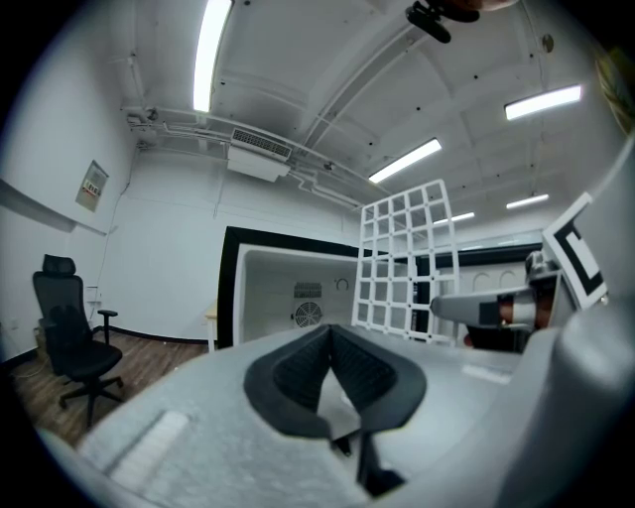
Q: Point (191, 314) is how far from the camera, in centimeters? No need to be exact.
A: The camera is 172 cm from point (191, 314).
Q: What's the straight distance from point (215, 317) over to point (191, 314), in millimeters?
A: Straight line: 938 mm.
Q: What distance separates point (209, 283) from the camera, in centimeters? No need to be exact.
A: Estimated at 192 cm.
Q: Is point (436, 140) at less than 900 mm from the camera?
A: no
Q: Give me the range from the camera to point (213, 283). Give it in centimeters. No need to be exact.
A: That's 195 cm.
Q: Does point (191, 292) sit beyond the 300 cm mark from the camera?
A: no
